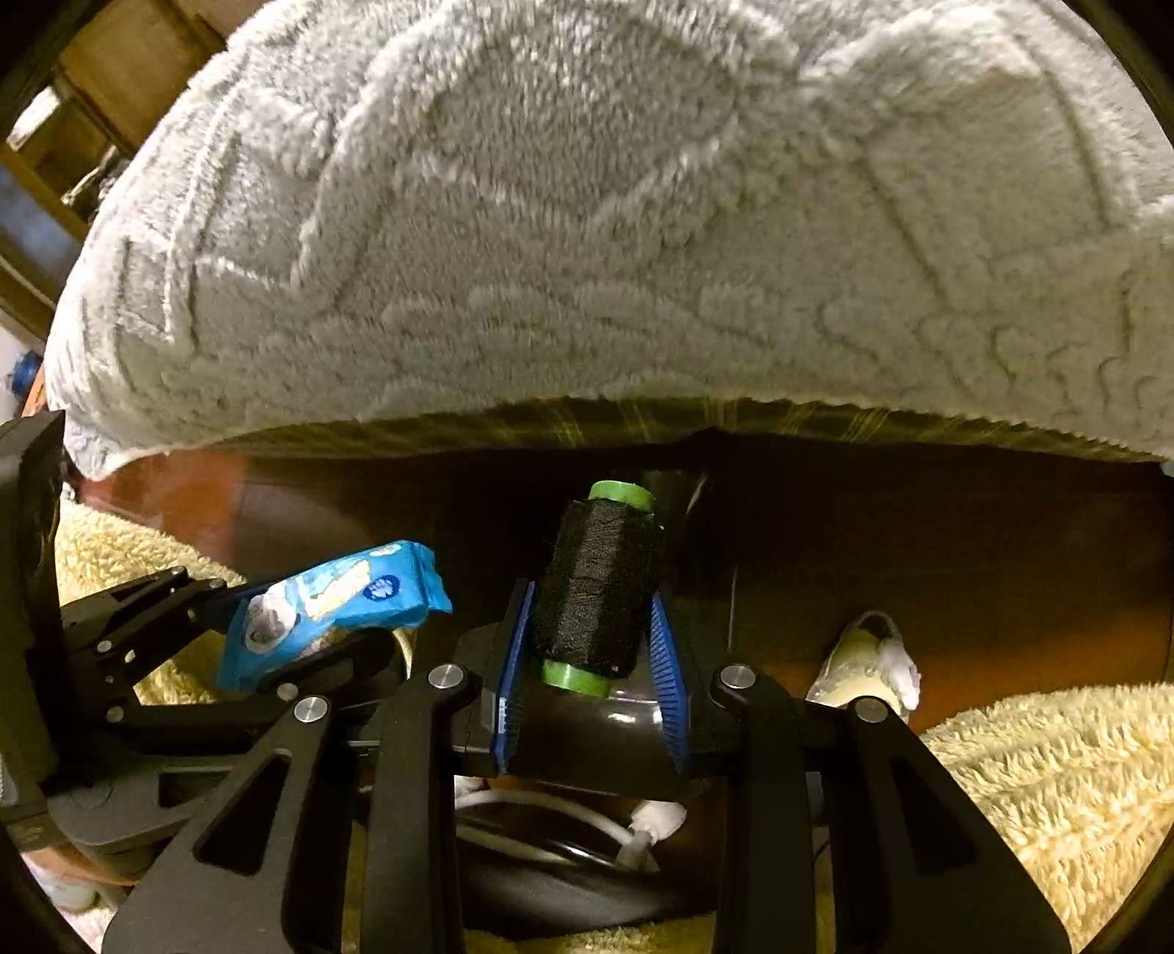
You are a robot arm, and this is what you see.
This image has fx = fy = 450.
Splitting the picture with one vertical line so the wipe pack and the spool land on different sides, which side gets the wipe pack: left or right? Left
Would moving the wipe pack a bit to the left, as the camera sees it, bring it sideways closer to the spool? No
